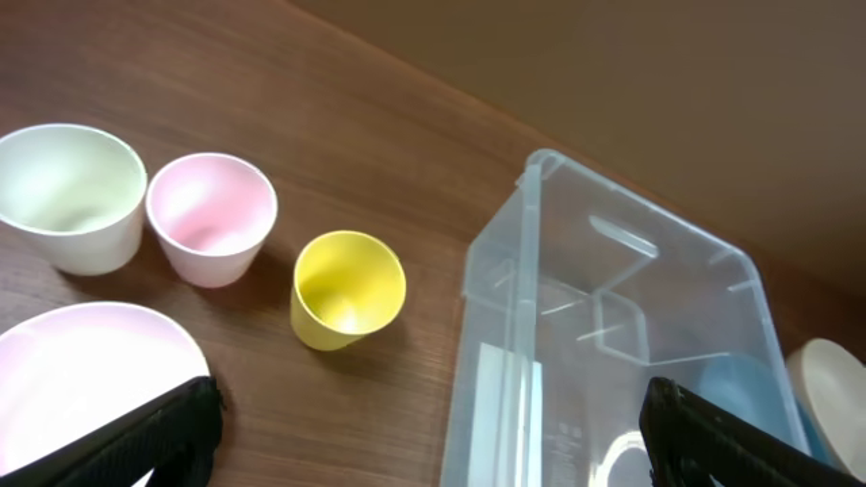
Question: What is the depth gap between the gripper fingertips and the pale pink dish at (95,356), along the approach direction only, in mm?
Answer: 146 millimeters

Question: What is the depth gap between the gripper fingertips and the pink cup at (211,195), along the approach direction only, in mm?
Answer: 234 millimeters

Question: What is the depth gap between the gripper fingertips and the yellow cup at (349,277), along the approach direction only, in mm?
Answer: 236 millimeters

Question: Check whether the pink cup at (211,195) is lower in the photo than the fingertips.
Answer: no

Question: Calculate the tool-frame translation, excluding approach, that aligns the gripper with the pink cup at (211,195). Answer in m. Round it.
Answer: left: 0.16 meters; down: 0.04 meters

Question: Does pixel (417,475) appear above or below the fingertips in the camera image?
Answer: below

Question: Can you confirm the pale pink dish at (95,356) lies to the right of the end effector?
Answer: no

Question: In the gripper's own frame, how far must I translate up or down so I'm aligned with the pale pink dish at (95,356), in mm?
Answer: down: 114 millimeters

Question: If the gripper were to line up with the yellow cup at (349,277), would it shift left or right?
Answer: left

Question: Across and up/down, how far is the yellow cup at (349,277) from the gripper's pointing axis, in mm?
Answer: left: 68 millimeters; down: 108 millimeters

